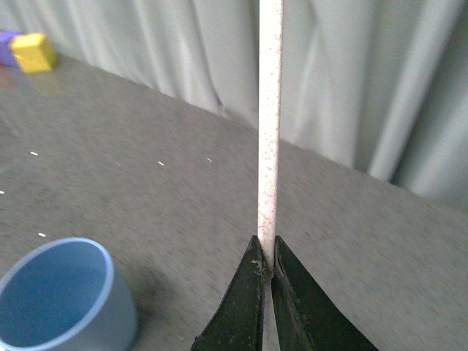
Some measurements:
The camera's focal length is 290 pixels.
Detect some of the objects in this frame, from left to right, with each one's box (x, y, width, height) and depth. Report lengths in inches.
- gray curtain: [0, 0, 468, 211]; 13.9 in
- yellow block: [9, 33, 48, 40]; 26.2 in

